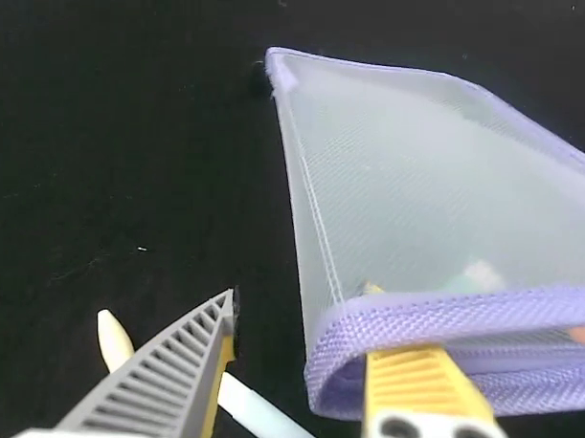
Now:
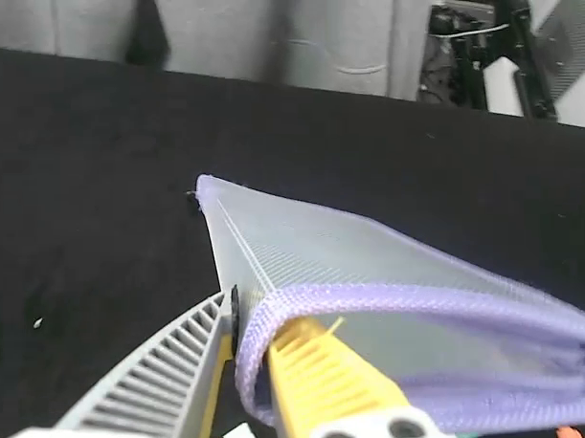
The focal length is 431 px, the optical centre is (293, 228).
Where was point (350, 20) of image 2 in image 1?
out of view
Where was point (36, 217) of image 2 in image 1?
out of view
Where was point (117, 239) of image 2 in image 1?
out of view
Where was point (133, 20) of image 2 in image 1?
out of view
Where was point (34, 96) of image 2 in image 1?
out of view
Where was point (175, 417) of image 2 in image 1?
on the gripper
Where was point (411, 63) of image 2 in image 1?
out of view
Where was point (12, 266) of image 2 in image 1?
out of view
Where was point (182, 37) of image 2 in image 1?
out of view
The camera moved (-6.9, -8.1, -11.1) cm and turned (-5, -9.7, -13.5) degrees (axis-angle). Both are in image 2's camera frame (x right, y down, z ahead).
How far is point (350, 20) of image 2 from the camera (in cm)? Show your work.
In image 1: out of view, so can't triangulate
Depth by eye: about 52.8 cm
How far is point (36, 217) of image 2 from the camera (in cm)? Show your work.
In image 1: out of view, so can't triangulate
Depth by eye: about 43.9 cm
